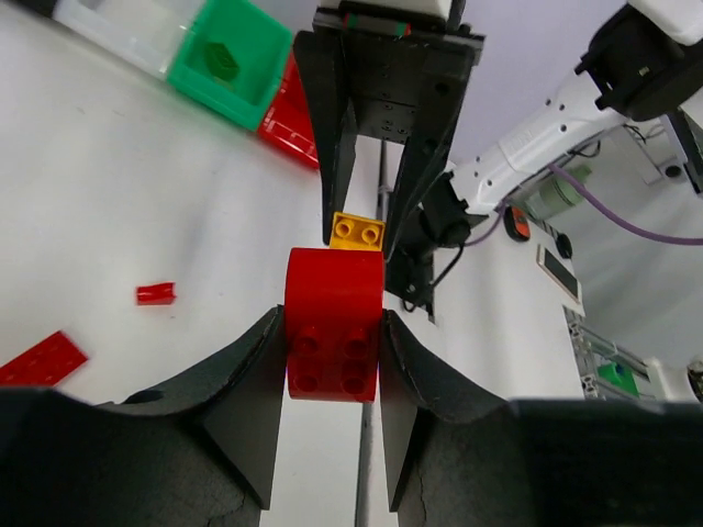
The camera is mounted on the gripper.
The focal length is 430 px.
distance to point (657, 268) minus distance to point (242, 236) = 772 millimeters.
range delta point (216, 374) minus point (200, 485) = 23 millimeters.
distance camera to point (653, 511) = 29 millimeters.
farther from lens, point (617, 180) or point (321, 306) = Point (617, 180).
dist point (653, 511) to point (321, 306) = 110 millimeters.
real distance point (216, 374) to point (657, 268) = 1531 millimeters.
